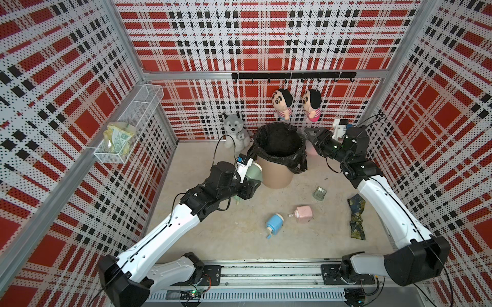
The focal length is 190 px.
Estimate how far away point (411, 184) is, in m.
0.82
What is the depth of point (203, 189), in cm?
55.4
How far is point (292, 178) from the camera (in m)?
1.04
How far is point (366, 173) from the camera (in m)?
0.53
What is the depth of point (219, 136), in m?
1.27
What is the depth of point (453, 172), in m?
0.64
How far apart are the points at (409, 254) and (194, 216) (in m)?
0.49
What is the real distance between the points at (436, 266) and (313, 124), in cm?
92.2
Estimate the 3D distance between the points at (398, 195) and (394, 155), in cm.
19.1
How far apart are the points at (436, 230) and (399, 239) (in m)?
0.45
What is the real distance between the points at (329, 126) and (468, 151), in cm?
67.9
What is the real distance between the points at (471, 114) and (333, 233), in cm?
63.7
